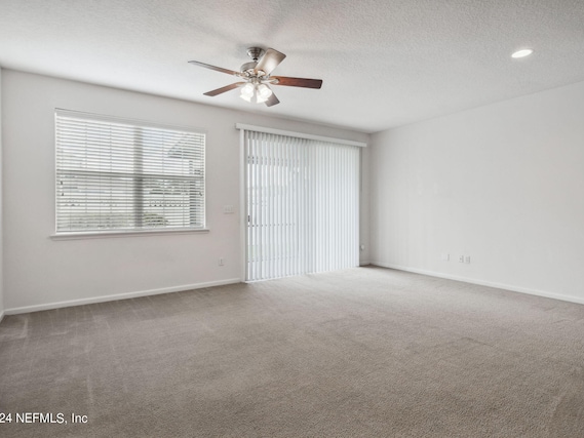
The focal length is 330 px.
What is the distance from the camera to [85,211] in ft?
14.1

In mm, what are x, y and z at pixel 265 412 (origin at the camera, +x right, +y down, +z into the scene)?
(-156, 1148, 1975)

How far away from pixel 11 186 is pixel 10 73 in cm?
127

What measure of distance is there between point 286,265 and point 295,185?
143cm

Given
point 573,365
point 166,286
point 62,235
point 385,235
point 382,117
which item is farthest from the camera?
point 385,235

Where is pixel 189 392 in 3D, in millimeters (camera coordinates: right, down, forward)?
(-671, 1139, 2207)

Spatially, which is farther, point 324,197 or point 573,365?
point 324,197

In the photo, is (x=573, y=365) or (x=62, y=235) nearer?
(x=573, y=365)

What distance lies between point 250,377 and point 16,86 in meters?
4.14

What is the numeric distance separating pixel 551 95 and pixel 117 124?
5760mm

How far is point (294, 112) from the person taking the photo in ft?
18.0

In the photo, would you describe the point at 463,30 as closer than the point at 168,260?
Yes

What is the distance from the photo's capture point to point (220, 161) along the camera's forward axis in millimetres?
5240

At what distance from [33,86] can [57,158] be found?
0.84 meters

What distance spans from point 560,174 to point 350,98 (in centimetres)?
296

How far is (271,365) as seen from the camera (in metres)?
2.56

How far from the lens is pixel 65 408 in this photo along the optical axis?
2.06 m

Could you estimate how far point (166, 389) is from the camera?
2.25 metres

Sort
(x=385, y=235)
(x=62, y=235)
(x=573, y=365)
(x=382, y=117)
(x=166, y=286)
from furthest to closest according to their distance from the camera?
(x=385, y=235), (x=382, y=117), (x=166, y=286), (x=62, y=235), (x=573, y=365)

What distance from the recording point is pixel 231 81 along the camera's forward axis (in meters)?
4.14

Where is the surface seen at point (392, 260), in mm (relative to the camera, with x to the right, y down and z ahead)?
(2033, 828, 6639)

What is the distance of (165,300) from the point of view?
4.46m

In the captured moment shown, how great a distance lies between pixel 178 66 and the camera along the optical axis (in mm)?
3694
